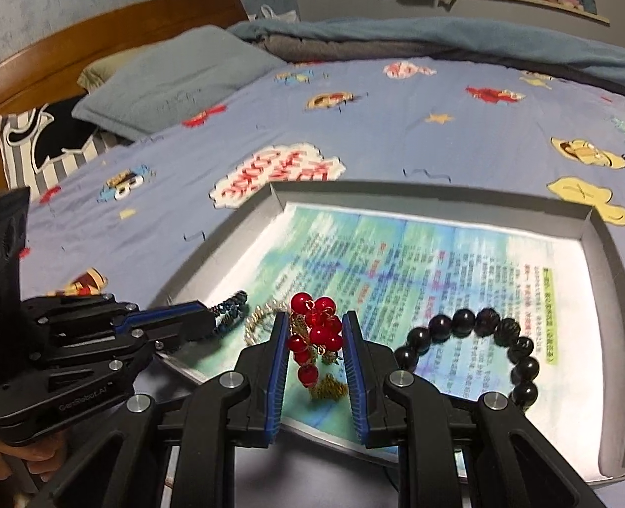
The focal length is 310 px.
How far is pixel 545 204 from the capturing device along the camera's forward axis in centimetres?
17.9

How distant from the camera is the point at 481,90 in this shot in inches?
19.95

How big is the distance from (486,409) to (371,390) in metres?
0.032

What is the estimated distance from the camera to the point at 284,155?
0.393 meters

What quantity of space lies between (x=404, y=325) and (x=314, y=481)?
0.105 metres

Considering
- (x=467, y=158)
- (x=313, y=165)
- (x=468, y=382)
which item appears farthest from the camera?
(x=313, y=165)

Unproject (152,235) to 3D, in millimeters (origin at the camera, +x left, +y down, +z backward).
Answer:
(186, -21, -322)

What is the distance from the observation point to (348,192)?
259 millimetres

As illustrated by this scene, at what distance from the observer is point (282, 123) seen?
20.19 inches

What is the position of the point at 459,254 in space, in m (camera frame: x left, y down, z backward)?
(-0.106, 0.001, -0.204)

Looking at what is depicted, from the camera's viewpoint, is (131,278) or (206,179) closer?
(131,278)

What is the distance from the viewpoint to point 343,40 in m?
0.895

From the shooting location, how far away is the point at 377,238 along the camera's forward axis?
23.8 cm

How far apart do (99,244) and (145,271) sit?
0.137 metres

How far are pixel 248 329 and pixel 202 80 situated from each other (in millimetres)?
861

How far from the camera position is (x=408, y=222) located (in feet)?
0.790

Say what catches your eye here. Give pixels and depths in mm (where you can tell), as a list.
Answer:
- red bead ornament (315,326): 115 mm
- grey pillow (178,80): 743 mm
- wooden headboard (83,45)
- black bead bracelet (479,345)

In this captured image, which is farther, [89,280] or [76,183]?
[76,183]
